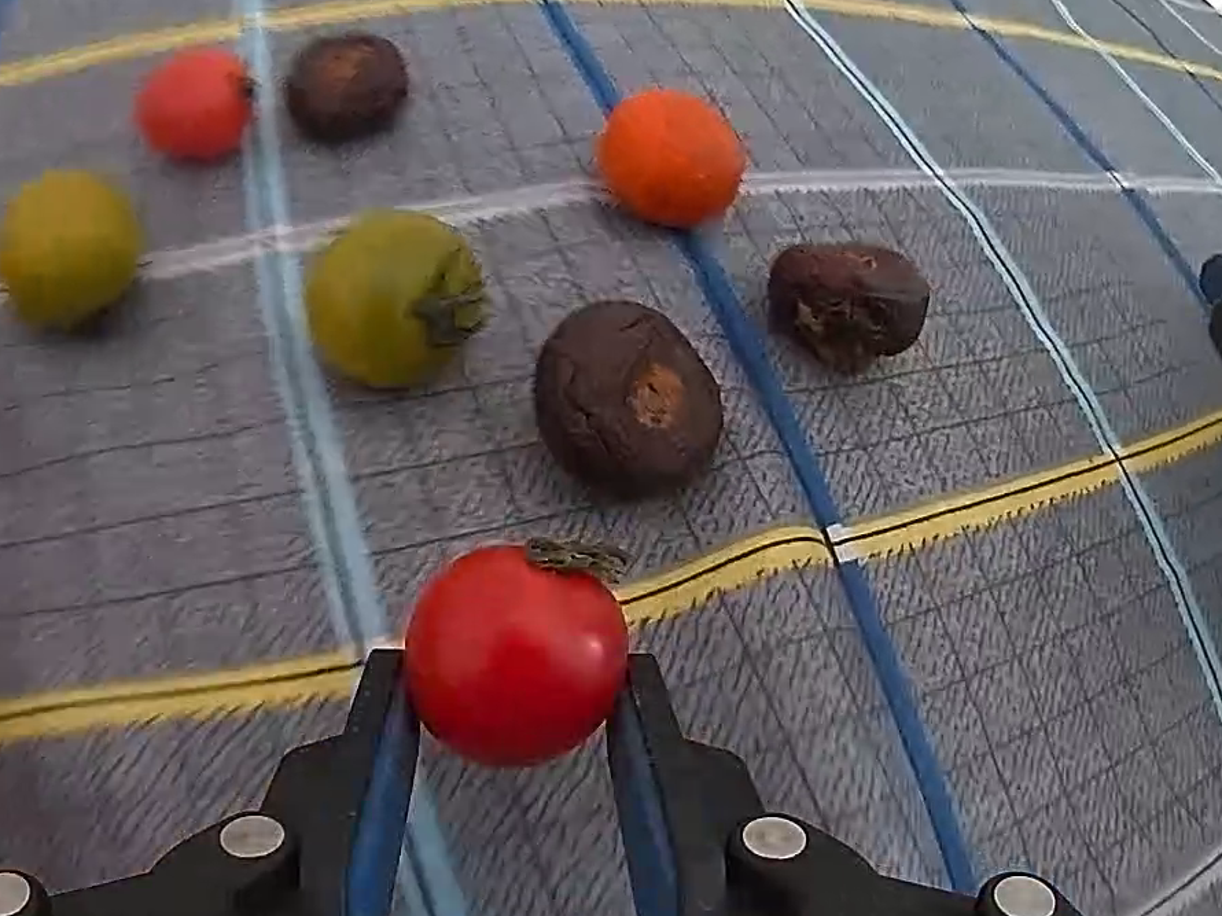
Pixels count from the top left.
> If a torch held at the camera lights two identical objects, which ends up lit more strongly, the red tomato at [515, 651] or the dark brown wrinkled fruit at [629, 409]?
The red tomato.
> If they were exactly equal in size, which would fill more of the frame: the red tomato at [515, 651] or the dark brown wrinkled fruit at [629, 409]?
The red tomato.
